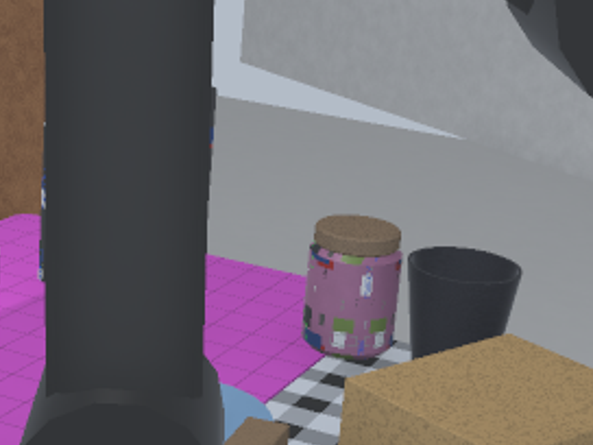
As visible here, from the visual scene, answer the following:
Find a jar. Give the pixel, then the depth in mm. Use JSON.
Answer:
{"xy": [352, 286], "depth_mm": 1127}

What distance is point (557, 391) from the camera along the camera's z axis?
980 mm

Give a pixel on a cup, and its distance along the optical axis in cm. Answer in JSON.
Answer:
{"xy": [458, 304], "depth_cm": 107.9}

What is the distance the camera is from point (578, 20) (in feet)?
1.484

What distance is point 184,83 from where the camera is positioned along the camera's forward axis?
0.535 metres

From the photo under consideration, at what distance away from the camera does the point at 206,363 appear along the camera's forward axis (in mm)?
633

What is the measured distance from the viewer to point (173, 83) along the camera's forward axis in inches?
20.90
